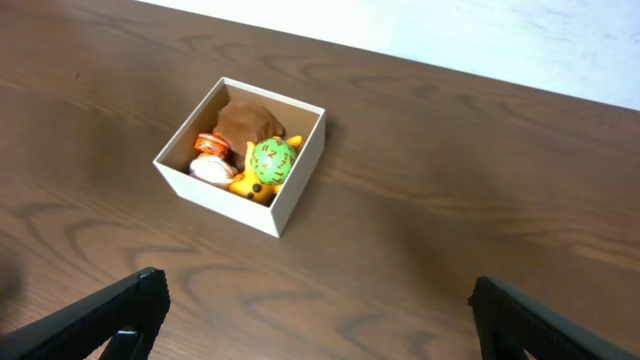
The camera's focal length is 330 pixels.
What is the depth value of the spot at column 549, row 205 (cm)? Digits only. Answer: 52.4
What is the depth value of the spot at column 504, row 167 (cm)? Digits only. Answer: 56.1
What is the depth value of the spot at column 411, row 334 (cm)? Digits only. Answer: 42.8
What is the depth value of the spot at column 49, row 224 (cm)? Digits only. Answer: 50.9
What is the depth value of the spot at column 551, row 164 (cm)? Digits only. Answer: 56.5
What is the depth value of the spot at column 521, row 183 (cm)? Digits only. Answer: 54.5
Give me the range from the camera to the spot at column 395, row 128. (Unit: cm) Digits only. Answer: 60.6
